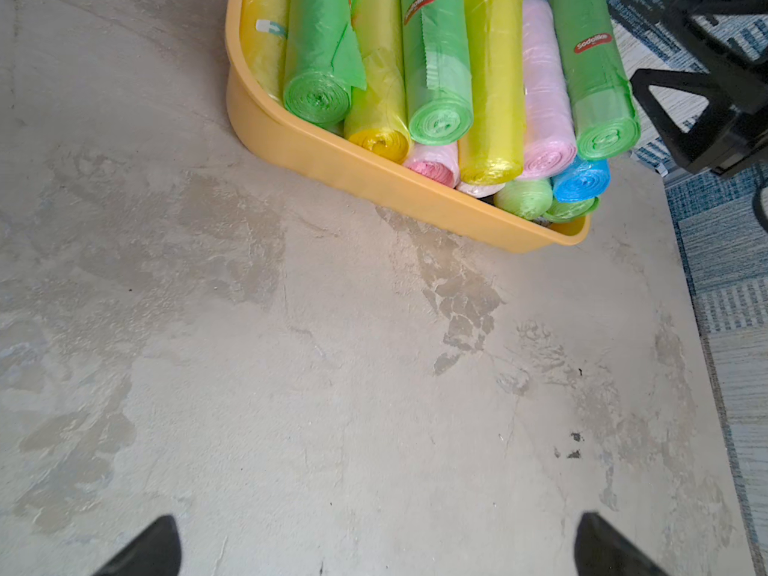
[request] How far forward, along the gripper's axis, is the green roll @ x=437, y=62 from the tips of the jaws?
A: 0.055 meters
B: 0.217 meters
C: 0.109 meters
D: 0.432 meters
[reply] B
[request] In the left-right direction, how far is the green roll @ x=437, y=62 from the fingers?
A: left: 0.035 meters
B: right: 0.035 meters
[reply] B
